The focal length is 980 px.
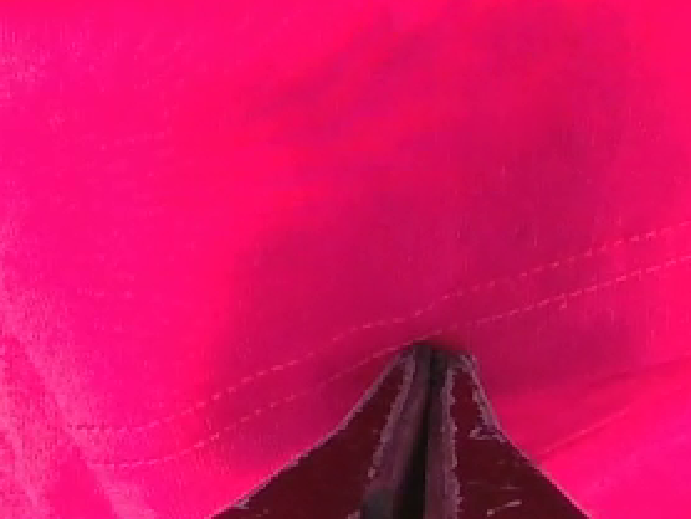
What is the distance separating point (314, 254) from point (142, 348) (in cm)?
2.8

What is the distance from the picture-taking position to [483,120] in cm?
12.8

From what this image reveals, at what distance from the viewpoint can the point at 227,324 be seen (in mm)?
141

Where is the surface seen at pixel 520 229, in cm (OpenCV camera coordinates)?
(2.5, -0.4, 13.6)

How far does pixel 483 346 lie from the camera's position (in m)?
0.144

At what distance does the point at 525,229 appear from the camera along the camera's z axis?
5.35 inches

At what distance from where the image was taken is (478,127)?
5.08 inches

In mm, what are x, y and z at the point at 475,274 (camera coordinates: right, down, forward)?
(19, 2, 139)

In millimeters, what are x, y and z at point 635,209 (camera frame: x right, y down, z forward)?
(41, -7, 134)

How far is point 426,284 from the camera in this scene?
0.460 feet

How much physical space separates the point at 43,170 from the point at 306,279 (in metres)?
0.037

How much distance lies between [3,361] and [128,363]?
0.020 meters

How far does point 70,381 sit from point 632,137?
0.283 feet

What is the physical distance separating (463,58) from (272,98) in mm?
25

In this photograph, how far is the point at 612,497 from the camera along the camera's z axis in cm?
16.0

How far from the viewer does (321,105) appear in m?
0.127

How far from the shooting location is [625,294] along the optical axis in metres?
0.139

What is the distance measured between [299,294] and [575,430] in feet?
0.162
